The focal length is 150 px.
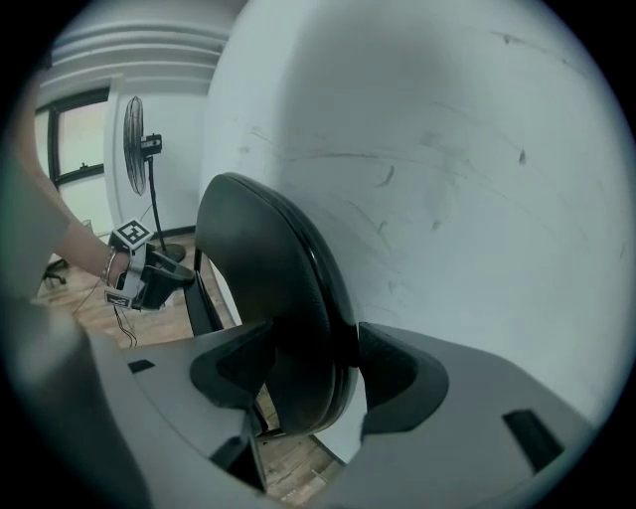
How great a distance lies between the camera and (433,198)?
73mm

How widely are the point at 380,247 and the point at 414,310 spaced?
0.053 metres

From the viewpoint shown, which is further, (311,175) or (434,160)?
(311,175)

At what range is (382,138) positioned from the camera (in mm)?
85

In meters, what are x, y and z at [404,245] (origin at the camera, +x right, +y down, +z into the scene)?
(0.058, -0.004, 0.092)

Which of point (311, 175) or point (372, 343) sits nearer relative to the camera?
point (372, 343)

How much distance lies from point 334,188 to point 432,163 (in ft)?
0.252

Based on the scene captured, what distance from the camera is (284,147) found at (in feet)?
0.523

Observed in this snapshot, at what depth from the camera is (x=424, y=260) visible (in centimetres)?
8.4

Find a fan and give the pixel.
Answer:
(139, 138)

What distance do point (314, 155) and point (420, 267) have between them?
0.132 meters

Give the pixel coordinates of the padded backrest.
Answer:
(268,267)

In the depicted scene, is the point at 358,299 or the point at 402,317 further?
the point at 358,299

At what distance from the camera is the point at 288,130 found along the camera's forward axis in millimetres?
149

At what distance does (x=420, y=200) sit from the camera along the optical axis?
7.9 cm

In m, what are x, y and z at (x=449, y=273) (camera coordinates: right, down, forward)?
(0.080, 0.014, 0.073)

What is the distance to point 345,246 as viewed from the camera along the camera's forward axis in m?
0.127

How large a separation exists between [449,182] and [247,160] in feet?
0.977

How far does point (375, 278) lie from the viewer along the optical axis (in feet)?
0.367
